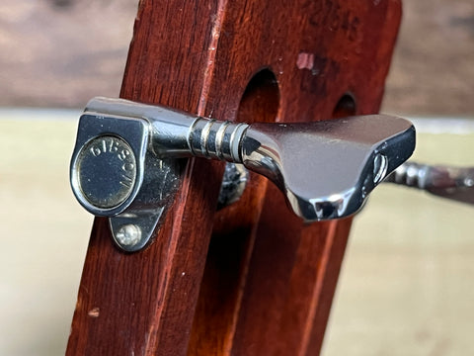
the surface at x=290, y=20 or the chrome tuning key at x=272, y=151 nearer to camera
the chrome tuning key at x=272, y=151

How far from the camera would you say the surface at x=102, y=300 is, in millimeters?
234 millimeters

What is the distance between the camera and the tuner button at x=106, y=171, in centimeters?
22.2 centimeters

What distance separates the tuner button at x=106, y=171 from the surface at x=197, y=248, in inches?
0.9 inches

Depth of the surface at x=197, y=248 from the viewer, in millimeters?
231 millimeters

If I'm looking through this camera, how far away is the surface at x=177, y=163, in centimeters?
22.4 centimeters

